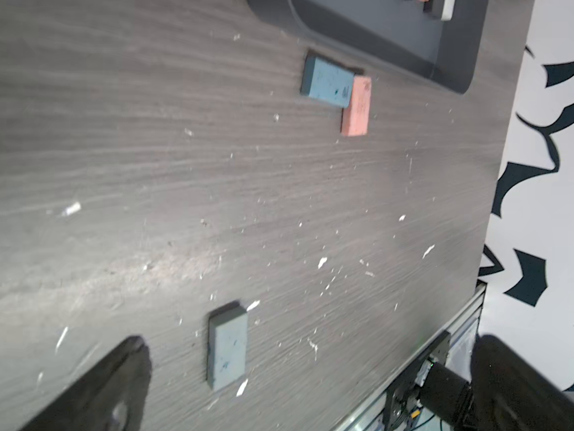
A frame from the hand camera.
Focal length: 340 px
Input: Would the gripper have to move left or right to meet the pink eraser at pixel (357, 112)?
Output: Going by the photo, right.
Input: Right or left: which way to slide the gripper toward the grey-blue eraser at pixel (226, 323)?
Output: My answer: left.
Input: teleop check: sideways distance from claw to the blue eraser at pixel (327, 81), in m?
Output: 0.017 metres right, more or less.
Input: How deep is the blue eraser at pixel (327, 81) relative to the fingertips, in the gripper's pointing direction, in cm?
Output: 17.6 centimetres forward.
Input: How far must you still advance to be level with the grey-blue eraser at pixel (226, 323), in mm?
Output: Approximately 87 millimetres.
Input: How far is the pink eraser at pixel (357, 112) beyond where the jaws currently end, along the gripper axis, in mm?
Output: Approximately 198 millimetres.
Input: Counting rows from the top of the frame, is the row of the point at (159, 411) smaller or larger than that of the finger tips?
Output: The row number is larger for the point at (159, 411).
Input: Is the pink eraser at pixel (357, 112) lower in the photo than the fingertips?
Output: No.
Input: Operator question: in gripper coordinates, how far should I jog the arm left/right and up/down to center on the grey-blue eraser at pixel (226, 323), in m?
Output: It's 0.049 metres left and 0.092 metres down in the gripper's frame.
